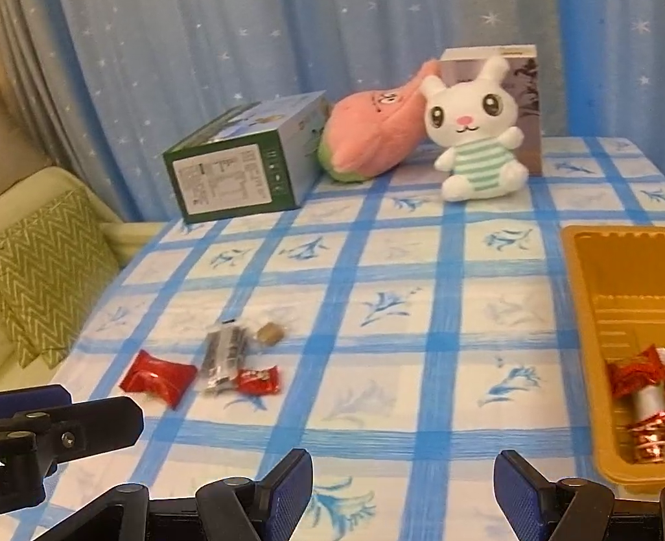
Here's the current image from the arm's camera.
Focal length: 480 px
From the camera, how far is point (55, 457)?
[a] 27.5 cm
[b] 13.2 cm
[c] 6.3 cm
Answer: [b] 13.2 cm
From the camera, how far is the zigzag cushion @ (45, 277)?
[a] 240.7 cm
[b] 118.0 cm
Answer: [b] 118.0 cm
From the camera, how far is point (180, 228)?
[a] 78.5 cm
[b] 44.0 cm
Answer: [a] 78.5 cm
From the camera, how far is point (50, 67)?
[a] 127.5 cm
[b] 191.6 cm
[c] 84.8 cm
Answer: [a] 127.5 cm
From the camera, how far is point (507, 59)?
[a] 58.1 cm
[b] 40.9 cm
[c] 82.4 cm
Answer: [a] 58.1 cm
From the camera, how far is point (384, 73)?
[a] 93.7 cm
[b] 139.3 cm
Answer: [a] 93.7 cm
